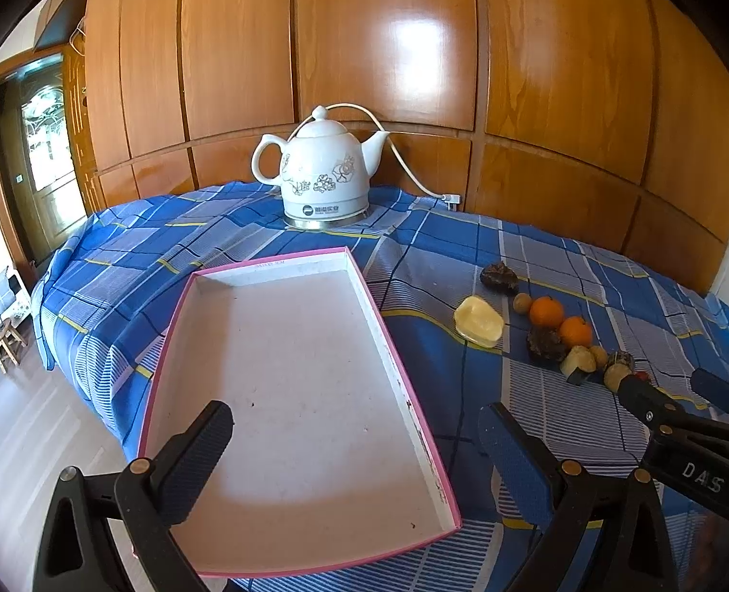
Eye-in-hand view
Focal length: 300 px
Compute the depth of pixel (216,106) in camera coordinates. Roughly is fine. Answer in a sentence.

The depth at pixel (216,106) is 23 in.

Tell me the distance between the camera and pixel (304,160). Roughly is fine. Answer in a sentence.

The z-distance from the camera to pixel (304,160) is 16 in.

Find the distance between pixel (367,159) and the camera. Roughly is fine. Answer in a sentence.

From the lens, pixel (367,159) is about 18 in away.

